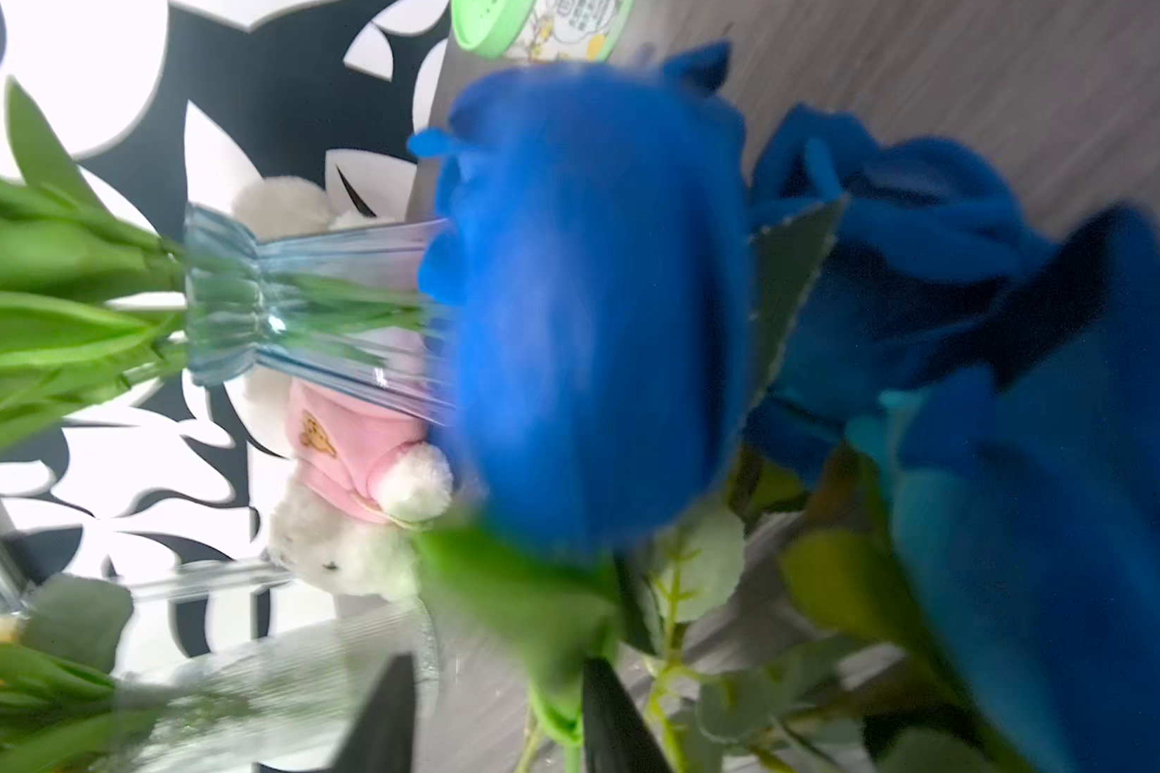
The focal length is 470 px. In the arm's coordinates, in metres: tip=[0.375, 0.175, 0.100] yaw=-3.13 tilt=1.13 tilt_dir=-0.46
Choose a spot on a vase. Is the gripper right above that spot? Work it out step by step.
Vase: at (314, 308)
Where the gripper would land: (564, 666)
Error right in the image ≈ -0.105 m
Error up in the image ≈ 0.081 m
Image right, in the arm's axes = (cos(yaw), sin(yaw)) = (cos(-3.13), sin(-3.13)) = (-1.000, -0.012)
Image up, in the arm's axes = (-sin(yaw), cos(yaw)) = (0.012, -1.000)
Move = error right × image right + error up × image up = -0.105 × (-1.000, -0.012) + 0.081 × (0.012, -1.000) = (0.106, -0.080) m
Target = tip + move = (0.375, 0.175) + (0.106, -0.080) = (0.481, 0.095) m
Distance to move = √(0.106² + (-0.080)²) = 0.133 m
Lined up (within 0.02 m)? 0.133 ≥ 0.02, so no
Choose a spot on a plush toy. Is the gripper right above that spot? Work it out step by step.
Plush toy: at (370, 481)
Where the gripper would land: (564, 666)
Error right in the image ≈ -0.262 m
Error up in the image ≈ -0.007 m, ignoring height (the point only appears above the landing spot because of the viewpoint)
Image right, in the arm's axes = (cos(yaw), sin(yaw)) = (cos(-3.13), sin(-3.13)) = (-1.000, -0.012)
Image up, in the arm's axes = (-sin(yaw), cos(yaw)) = (0.012, -1.000)
Move = error right × image right + error up × image up = -0.262 × (-1.000, -0.012) + (-0.007) × (0.012, -1.000) = (0.262, 0.010) m
Target = tip + move = (0.375, 0.175) + (0.262, 0.010) = (0.637, 0.185) m
Distance to move = √(0.262² + 0.010²) = 0.262 m
Lined up (within 0.02 m)? 0.262 ≥ 0.02, so no
